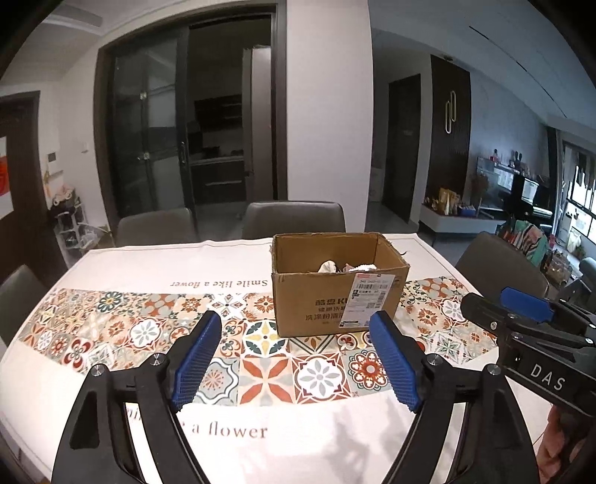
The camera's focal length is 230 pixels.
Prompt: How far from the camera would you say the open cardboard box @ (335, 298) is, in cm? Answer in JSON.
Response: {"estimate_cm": 37.2}

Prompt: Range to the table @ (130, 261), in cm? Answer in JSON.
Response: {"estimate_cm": 66.6}

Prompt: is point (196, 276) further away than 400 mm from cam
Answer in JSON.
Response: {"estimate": true}

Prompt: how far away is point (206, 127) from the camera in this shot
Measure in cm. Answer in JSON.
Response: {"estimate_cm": 303.2}

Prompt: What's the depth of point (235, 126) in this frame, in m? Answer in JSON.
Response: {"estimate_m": 3.065}

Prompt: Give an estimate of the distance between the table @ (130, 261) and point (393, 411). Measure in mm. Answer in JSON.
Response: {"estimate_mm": 867}

